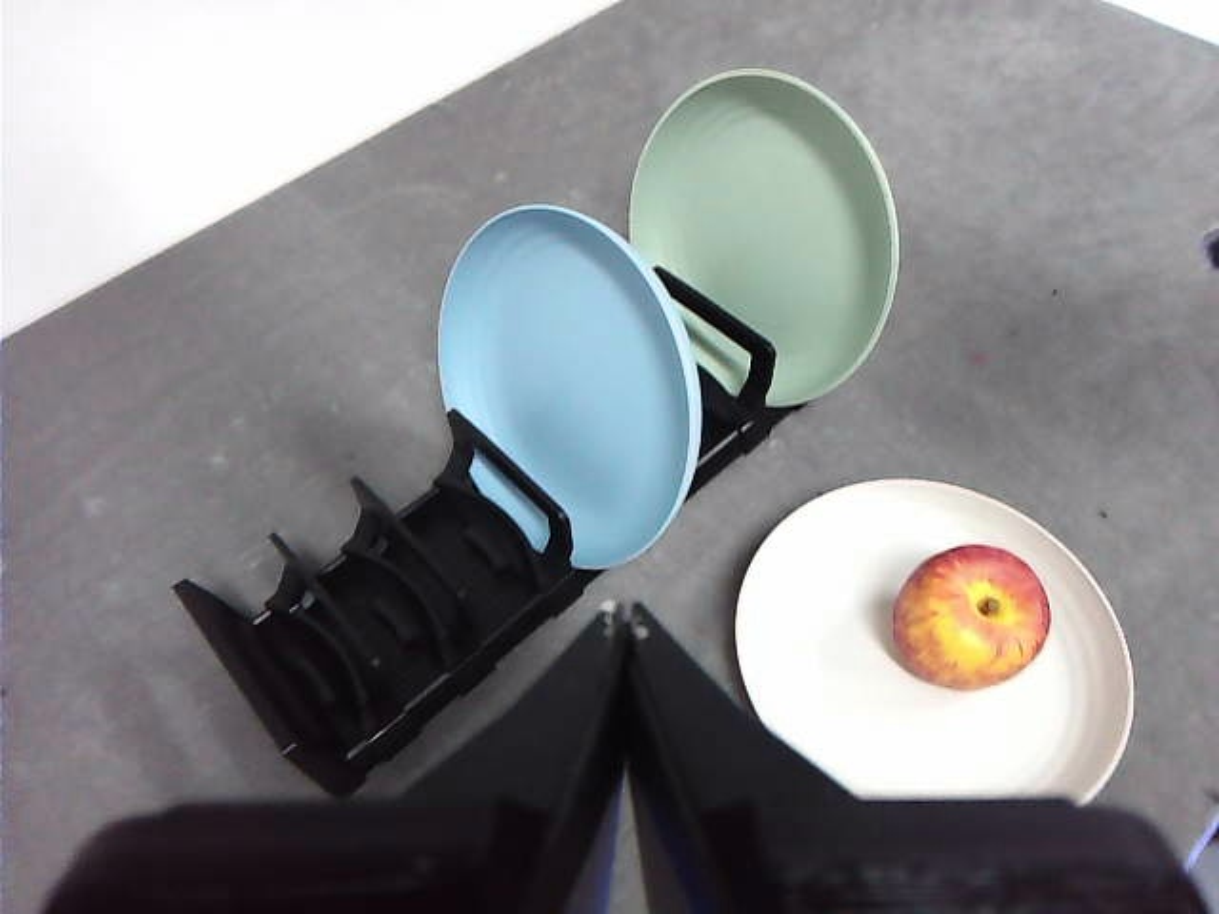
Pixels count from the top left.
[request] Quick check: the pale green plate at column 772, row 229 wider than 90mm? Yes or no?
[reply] Yes
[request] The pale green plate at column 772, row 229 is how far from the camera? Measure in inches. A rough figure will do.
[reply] 21in
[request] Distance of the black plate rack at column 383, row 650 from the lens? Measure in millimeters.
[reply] 486mm
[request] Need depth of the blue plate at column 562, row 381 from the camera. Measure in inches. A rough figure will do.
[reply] 20in
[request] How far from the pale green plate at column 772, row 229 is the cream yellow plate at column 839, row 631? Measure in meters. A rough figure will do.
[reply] 0.25m
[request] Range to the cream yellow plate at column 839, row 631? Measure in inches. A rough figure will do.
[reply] 19in
